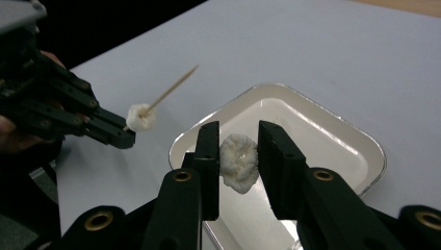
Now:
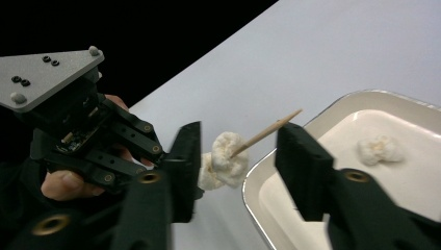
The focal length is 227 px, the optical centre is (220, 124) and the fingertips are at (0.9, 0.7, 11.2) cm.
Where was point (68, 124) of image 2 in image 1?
[3, 69]
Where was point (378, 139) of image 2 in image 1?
[275, 121]
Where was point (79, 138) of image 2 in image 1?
[13, 85]
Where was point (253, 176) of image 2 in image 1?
[179, 143]
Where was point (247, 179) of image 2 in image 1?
[174, 145]
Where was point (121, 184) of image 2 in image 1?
[58, 130]
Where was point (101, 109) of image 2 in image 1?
[37, 62]
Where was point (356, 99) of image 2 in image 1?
[264, 89]
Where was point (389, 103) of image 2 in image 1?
[285, 94]
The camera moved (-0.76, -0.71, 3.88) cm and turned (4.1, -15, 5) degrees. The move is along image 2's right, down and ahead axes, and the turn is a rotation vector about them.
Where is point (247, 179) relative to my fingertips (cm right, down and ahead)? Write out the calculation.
In image 1: (174, 145)
Lens distortion: small, but the parallax is too slight for a reliable depth
Estimated depth ≈ 19.5 cm
Right of the camera = (x − centre x) × depth / focal length = (247 − 220) × 19.5 / 227 = 2.3 cm
Down from the camera = (y − centre y) × depth / focal length = (179 − 124) × 19.5 / 227 = 4.7 cm
Offset = (right, down, depth) − fingertips = (2.3, 4.7, 19.5) − (0.9, 0.7, 11.2) = (1.4, 4.0, 8.3) cm
Between the fingers? no
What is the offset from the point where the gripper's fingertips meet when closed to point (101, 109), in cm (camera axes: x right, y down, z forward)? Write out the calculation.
In image 1: (37, 62)
Lens distortion: too large to triangulate
Estimated depth ≈ 20.1 cm
Right of the camera = (x − centre x) × depth / focal length = (101 − 220) × 20.1 / 227 = -10.5 cm
Down from the camera = (y − centre y) × depth / focal length = (109 − 124) × 20.1 / 227 = -1.3 cm
Offset = (right, down, depth) − fingertips = (-10.5, -1.3, 20.1) − (0.9, 0.7, 11.2) = (-11.4, -2.0, 8.9) cm
Between the fingers? no
